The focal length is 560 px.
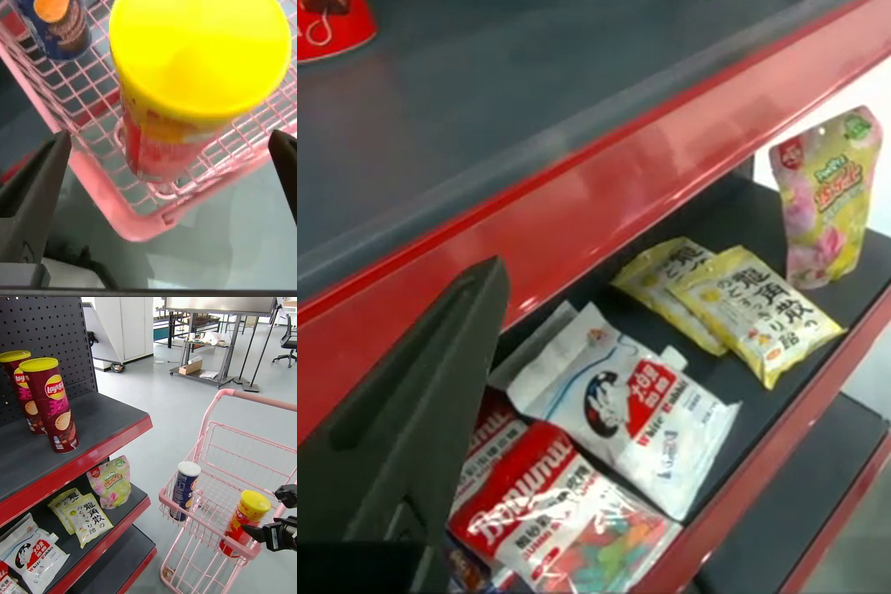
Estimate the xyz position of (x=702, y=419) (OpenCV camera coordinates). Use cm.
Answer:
(11.3, 12.8, 57.8)

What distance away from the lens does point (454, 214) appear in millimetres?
197

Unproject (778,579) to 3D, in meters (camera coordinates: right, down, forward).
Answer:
(0.283, 0.437, 0.834)

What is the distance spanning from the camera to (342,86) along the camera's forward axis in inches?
11.60

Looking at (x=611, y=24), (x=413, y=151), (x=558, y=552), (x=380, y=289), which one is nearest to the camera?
(x=380, y=289)

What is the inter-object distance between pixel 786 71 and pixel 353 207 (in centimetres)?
20.1

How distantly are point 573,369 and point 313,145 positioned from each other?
0.40 m

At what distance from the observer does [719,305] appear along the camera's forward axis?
0.68 m

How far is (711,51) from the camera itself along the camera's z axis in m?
0.25

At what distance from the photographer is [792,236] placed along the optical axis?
0.67 meters

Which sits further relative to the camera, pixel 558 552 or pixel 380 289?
pixel 558 552

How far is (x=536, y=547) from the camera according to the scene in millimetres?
513

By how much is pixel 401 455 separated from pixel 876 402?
3.965 feet

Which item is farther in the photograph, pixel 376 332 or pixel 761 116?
pixel 761 116

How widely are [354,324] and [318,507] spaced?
0.389ft

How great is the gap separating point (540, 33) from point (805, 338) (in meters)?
0.47

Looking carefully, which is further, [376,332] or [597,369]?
[597,369]

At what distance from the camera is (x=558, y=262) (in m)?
0.22

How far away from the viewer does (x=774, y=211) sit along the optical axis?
817mm

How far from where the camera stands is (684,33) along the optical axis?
270 mm

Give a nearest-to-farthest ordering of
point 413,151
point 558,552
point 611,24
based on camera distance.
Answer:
point 413,151, point 611,24, point 558,552

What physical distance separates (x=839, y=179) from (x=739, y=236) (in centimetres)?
17.6

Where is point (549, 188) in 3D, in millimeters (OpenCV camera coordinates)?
(-15, -38, 209)
